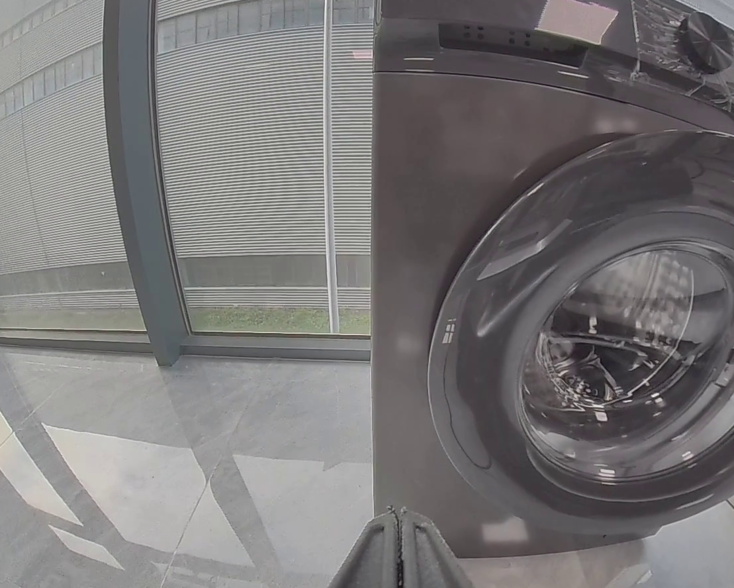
How far are point (427,272) and point (645,578) from each other?
1: 0.729 m
2: 1.298 m
3: 2.311 m
-> 1: 0.729 m
Say whether point (699,237) sits closer to the lens than point (134,365) does.
1: No
2: Yes
-> 2: Yes
What's the z-distance of point (337,357) from the camera?
1: 1.155 m
2: 2.061 m
-> 1: 1.155 m
From point (134,365), how far is point (337,357)?
1: 0.464 m
2: 0.769 m
-> 2: 0.769 m
Out of point (427,272) and point (483,553), which is closer in?
1: point (483,553)
2: point (427,272)
-> 2: point (427,272)
Okay, point (645,578) versus point (329,289): which one's closer to the camera?
1: point (645,578)
2: point (329,289)
-> 1: point (645,578)
I'm wondering how far point (699,237) is from point (329,289).
1: 3.208 m
2: 0.996 m
3: 1.787 m
-> 2: 0.996 m
